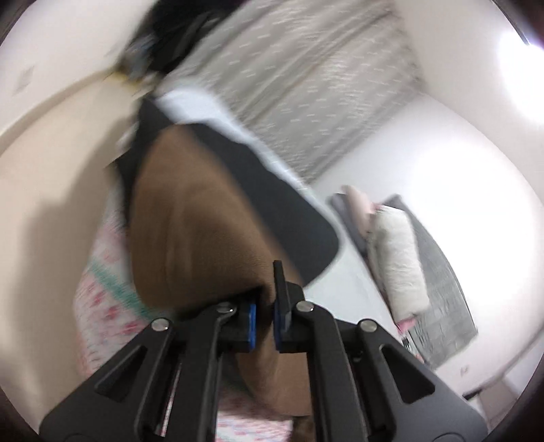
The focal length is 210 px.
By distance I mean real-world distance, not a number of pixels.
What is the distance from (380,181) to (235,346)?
3.064 metres

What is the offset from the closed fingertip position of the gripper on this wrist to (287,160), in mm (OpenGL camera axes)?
(281, 850, -2484)

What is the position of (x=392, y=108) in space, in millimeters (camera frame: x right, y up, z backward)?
(2032, 1860, -2568)

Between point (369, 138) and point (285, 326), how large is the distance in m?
3.530

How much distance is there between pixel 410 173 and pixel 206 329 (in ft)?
10.323

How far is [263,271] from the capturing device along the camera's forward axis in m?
0.095

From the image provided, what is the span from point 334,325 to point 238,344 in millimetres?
36

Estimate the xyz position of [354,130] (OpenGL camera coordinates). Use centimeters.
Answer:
(127.9, 135.4, -264.7)

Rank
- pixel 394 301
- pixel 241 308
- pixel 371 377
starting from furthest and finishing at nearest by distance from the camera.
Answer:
1. pixel 394 301
2. pixel 241 308
3. pixel 371 377

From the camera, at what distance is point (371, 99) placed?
7.711 ft

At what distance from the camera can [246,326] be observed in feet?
0.249

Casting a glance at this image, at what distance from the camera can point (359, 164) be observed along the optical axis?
2834 mm

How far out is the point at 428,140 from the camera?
7.478 feet

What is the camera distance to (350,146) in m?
2.836

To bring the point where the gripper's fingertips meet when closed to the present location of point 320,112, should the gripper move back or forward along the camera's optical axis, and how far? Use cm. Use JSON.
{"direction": "forward", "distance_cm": 214.5}

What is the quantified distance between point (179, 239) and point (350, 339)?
9.2 cm

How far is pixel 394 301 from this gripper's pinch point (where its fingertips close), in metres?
1.567

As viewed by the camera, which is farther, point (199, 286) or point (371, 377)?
point (199, 286)

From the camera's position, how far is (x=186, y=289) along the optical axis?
0.325 ft

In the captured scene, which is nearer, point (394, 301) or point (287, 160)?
point (394, 301)

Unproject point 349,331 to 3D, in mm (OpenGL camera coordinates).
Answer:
(33, -42, -71)

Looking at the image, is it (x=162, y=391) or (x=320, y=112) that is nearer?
(x=162, y=391)

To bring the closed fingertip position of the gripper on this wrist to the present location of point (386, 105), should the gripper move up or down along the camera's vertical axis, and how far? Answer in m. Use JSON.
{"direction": "up", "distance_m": 1.872}

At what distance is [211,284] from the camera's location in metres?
0.095

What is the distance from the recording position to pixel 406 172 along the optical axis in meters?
2.403

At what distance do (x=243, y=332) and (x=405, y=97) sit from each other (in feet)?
13.071

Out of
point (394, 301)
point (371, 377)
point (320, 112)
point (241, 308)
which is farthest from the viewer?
point (320, 112)
